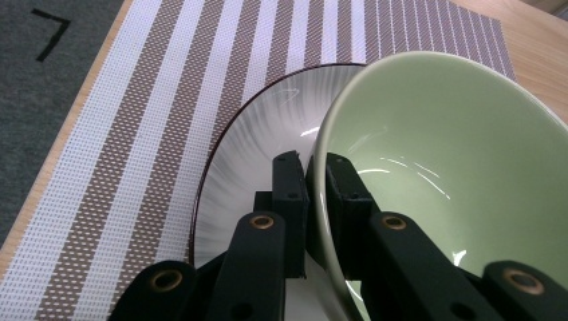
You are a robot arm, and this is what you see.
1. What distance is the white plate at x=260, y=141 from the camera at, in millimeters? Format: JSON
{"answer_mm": 138}
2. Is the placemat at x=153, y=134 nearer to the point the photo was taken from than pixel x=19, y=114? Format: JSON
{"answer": true}
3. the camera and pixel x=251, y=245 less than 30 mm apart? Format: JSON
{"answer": false}
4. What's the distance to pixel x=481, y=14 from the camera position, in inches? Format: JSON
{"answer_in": 11.0}
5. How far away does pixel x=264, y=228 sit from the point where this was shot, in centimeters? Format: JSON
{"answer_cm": 6.9}
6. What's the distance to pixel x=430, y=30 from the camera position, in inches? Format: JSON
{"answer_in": 9.5}
